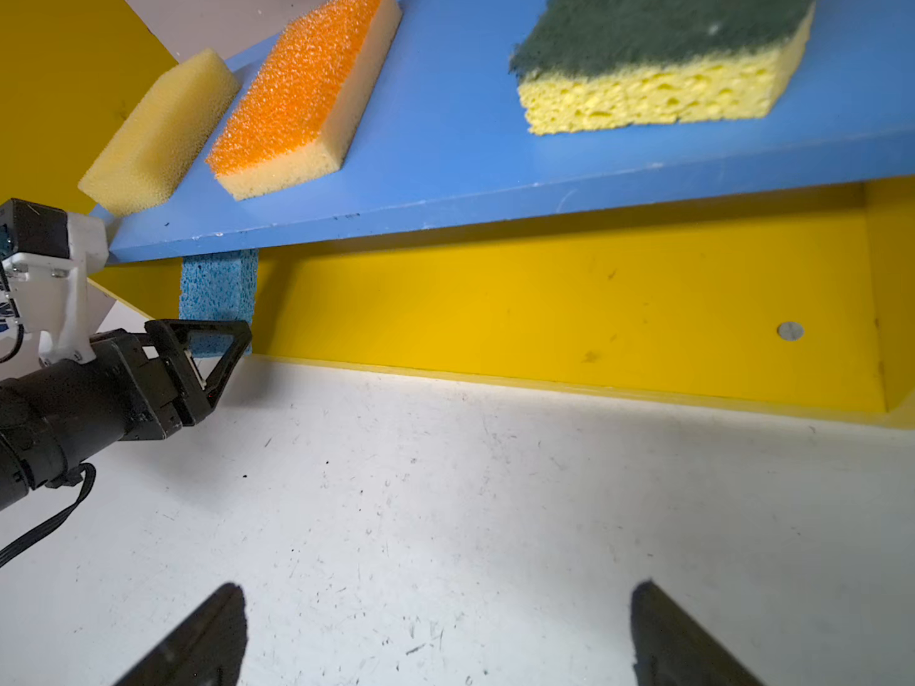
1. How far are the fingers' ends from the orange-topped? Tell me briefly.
Straight-line range from the fingertips to the orange-topped: 17.7 cm.
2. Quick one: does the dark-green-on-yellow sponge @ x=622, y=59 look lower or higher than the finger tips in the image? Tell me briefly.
In the image, the dark-green-on-yellow sponge @ x=622, y=59 appears higher than the finger tips.
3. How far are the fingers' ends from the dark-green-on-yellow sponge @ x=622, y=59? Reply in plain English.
Straight-line range from the fingertips to the dark-green-on-yellow sponge: 13.1 cm.
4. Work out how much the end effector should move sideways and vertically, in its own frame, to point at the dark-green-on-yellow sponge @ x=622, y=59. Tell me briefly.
Shift 4.6 cm to the right and 10.4 cm up.
